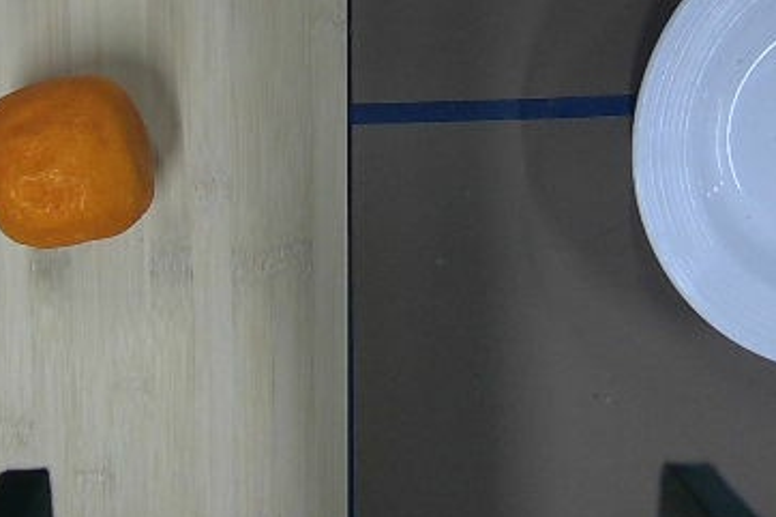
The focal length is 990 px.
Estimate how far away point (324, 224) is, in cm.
46.8
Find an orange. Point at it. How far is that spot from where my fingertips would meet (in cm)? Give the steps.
Where the fingertips would meet: pixel (346, 492), depth ≈ 16.0 cm
Orange: pixel (65, 164), depth ≈ 40.5 cm
Ahead = object depth − fingertip depth = 40.5 − 16.0 = 24.5 cm
Right of the fingertips ≈ -9.7 cm
Down from the fingertips ≈ -4.5 cm
Straight-line distance = √(ahead² + right² + down²) = √(24.5² + (-9.7)² + (-4.5)²) = 26.7 cm
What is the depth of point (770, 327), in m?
0.46
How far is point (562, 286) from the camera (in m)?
0.48
